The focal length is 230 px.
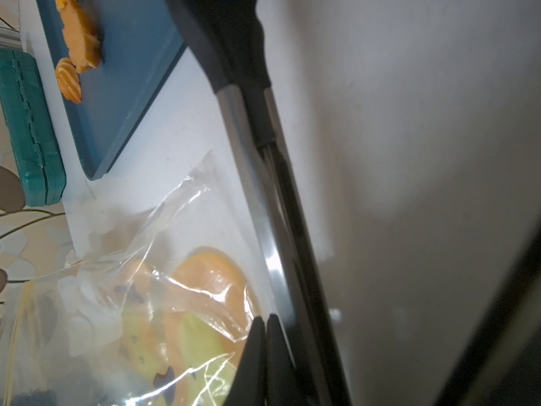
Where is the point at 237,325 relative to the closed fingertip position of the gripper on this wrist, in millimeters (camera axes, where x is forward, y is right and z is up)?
(31, -15, -14)

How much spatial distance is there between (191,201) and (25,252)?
67.0 centimetres

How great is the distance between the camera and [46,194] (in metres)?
0.433

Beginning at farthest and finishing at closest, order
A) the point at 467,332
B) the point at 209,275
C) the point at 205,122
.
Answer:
the point at 209,275 → the point at 205,122 → the point at 467,332

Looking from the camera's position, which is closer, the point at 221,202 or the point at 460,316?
the point at 460,316

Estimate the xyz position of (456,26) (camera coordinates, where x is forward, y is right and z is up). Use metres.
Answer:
(0.052, 0.042, 0.037)

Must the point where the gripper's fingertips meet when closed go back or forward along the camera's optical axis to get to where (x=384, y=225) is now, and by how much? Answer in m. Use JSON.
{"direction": "back", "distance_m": 0.025}

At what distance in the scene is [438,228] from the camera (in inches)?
2.45

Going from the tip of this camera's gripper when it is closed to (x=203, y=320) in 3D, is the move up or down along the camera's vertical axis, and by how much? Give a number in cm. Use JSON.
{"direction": "down", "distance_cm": 2.1}

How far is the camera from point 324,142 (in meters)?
0.076

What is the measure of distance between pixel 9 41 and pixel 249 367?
815 millimetres

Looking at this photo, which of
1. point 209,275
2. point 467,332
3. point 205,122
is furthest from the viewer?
point 209,275

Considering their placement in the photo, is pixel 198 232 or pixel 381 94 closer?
pixel 381 94

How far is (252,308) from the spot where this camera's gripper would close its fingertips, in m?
0.022

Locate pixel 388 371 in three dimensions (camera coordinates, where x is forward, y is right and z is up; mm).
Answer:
(79, 40, -53)

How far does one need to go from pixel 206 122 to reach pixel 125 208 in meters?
0.150

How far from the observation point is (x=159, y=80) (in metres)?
0.128

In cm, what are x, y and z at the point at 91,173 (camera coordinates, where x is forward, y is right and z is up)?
(23.4, -19.1, 2.9)

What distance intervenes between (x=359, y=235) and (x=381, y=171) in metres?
0.020

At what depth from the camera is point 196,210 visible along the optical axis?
0.438 feet

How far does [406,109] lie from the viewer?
0.199 feet

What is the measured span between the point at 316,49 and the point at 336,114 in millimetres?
20

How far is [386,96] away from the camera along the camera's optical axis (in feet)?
0.205

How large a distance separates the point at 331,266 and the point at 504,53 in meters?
0.068

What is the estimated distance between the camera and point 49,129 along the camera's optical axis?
407mm

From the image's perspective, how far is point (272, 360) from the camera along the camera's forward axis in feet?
0.232
